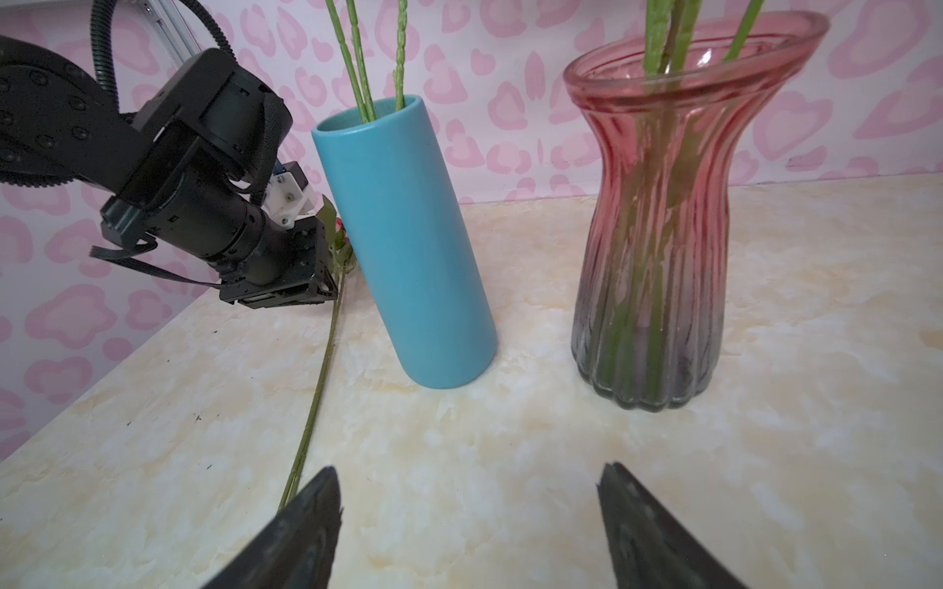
If a wipe transition reveals the image starting from the right edge, is the gripper revealed before or after the blue cylinder vase? Format: JSON
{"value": "before"}
To close the horizontal gap between the blue cylinder vase and the gripper by moving only the gripper, should it be shifted left or right? Format: JSON
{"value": "left"}
